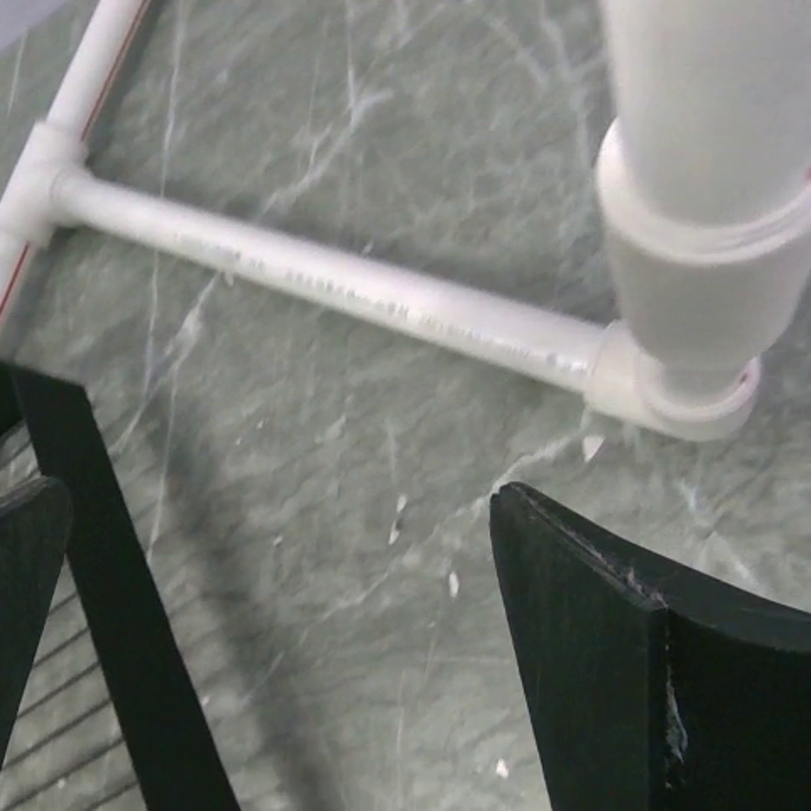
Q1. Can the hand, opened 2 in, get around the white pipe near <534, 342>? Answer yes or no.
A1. Yes.

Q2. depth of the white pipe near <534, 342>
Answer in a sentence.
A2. The white pipe near <534, 342> sits 10.4 in from the camera.

